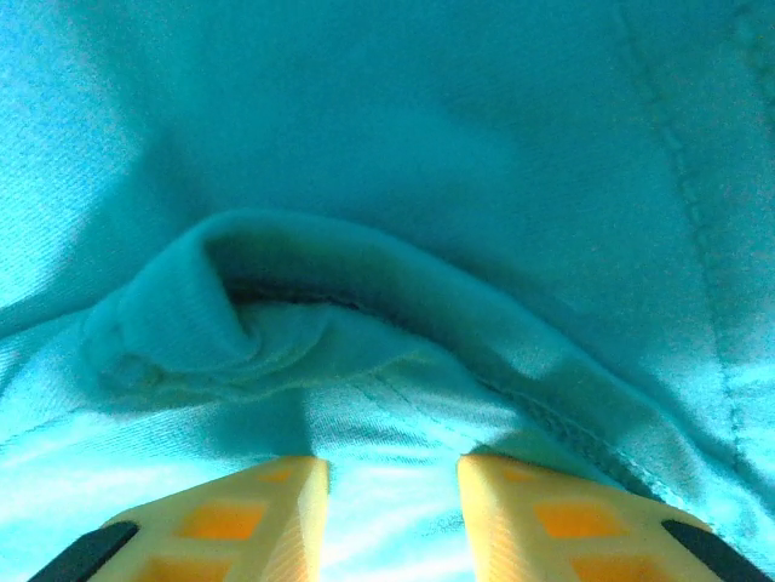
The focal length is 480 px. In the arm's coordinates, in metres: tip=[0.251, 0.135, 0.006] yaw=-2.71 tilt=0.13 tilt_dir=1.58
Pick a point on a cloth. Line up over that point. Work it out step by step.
Cloth: at (385, 239)
Spot straight below the gripper: (396, 472)
Gap right in the image ≈ -0.001 m
Gap up in the image ≈ 0.050 m
Image right, in the arm's axes = (cos(yaw), sin(yaw)) = (cos(-2.71), sin(-2.71)) = (-0.908, -0.418)
Image up, in the arm's axes = (-sin(yaw), cos(yaw)) = (0.418, -0.908)
Move = gap right × image right + gap up × image up = -0.001 × (-0.908, -0.418) + 0.050 × (0.418, -0.908) = (0.022, -0.045) m
New position = tip + move = (0.251, 0.135) + (0.022, -0.045) = (0.273, 0.090) m
Distance to move = √(0.022² + (-0.045)²) = 0.050 m
Lined up before moving (within 0.02 m)? 0.050 ≥ 0.02, so no
